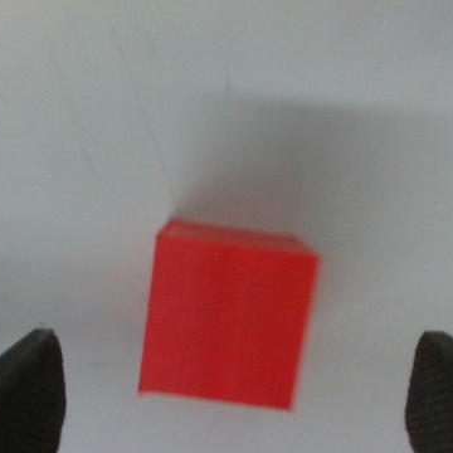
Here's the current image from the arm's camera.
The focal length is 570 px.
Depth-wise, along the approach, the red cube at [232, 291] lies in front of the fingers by 5.3 centimetres.
